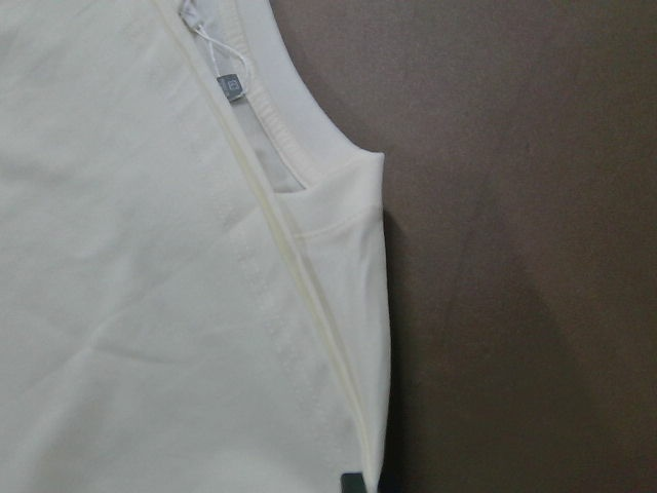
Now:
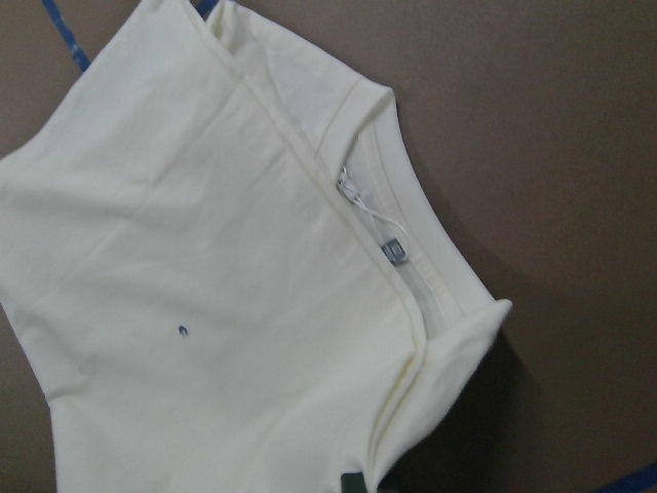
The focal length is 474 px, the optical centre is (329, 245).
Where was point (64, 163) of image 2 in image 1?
out of view
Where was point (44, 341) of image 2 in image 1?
out of view
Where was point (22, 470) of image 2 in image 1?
out of view
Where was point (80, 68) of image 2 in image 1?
out of view
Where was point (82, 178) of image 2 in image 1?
out of view
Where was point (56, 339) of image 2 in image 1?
out of view
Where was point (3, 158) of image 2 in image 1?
out of view
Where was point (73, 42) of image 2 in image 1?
out of view
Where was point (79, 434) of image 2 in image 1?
out of view
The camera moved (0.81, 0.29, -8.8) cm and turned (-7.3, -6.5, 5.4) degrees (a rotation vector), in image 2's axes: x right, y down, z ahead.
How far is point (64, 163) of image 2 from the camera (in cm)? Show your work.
Match in image 1: out of view, so can't triangulate
Estimated depth ≈ 38.6 cm
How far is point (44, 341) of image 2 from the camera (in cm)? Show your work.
Match in image 1: out of view, so can't triangulate
Estimated depth ≈ 39.0 cm
